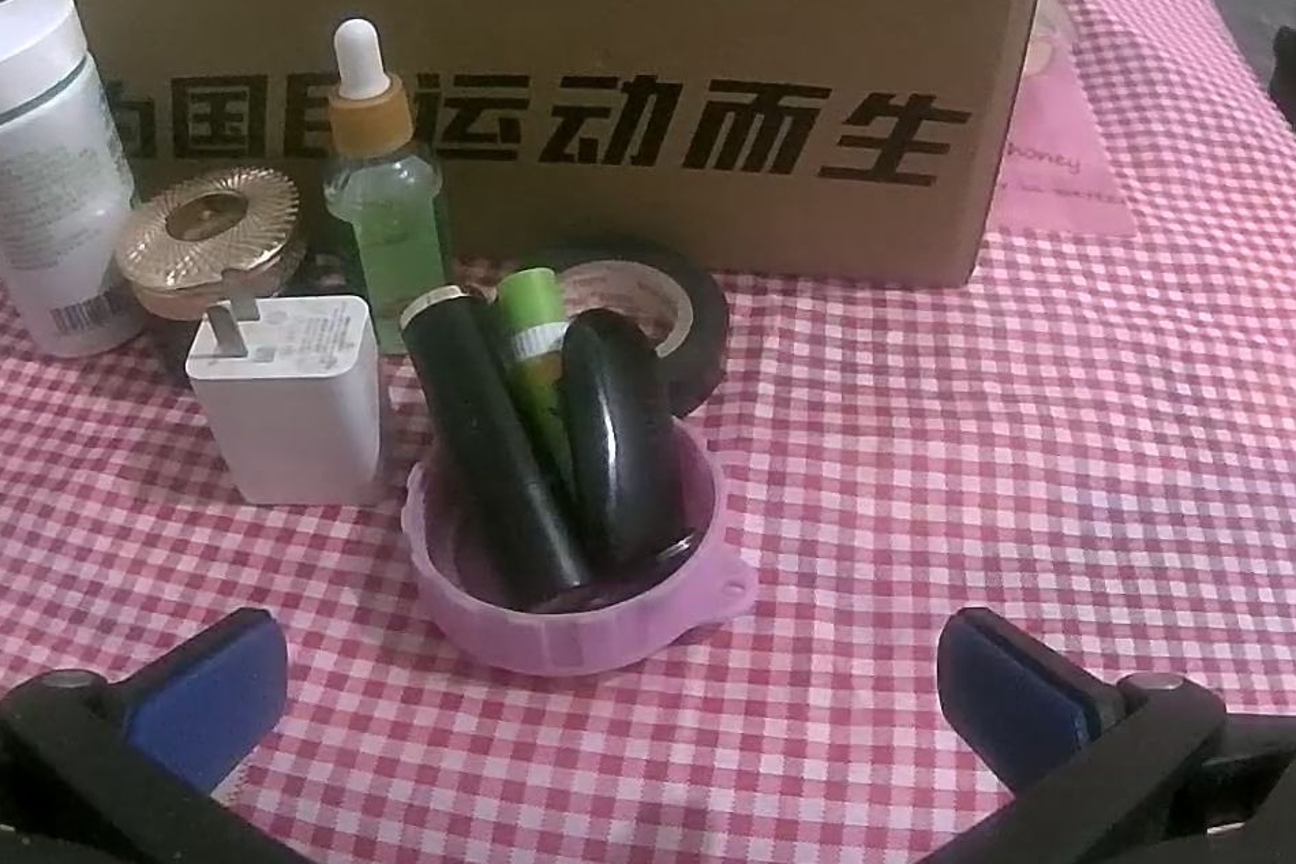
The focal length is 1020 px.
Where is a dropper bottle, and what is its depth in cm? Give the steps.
Pixel: (382, 189)
Edges: (327, 204), (432, 163)
Size in pixels = sqrt((432 - 327)^2 + (204 - 163)^2) = 113 px
Real size ≈ 3.1 cm
Depth = focal length * real size / size in pixels = 1020 * 3.1 / 113 = 28.0 cm
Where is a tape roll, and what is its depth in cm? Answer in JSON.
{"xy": [671, 299], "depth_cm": 29.9}
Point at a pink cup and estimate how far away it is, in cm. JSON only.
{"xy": [568, 606], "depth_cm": 21.6}
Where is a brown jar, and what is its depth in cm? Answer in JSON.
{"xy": [212, 250], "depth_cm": 26.7}
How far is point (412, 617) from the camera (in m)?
0.24
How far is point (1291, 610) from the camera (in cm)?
22.4
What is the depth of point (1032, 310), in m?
0.31
